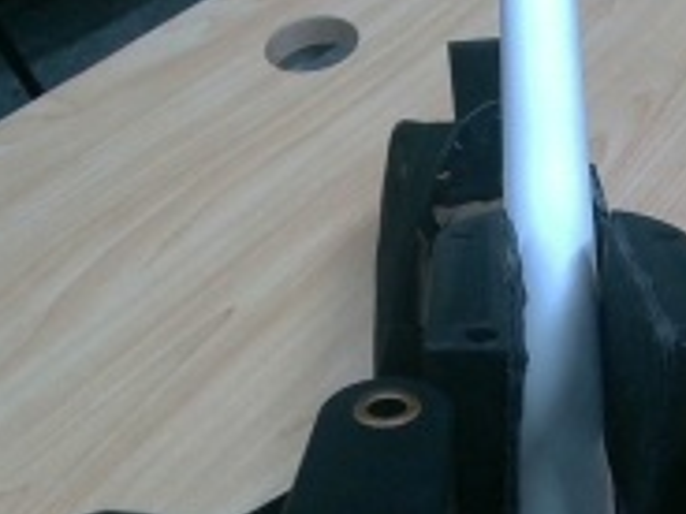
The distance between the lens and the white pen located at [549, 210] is 10.7 centimetres.
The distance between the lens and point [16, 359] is 33.4 centimetres.
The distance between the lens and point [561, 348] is 9.6 centimetres.
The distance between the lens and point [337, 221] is 34.9 centimetres.
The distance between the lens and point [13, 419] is 31.5 centimetres.
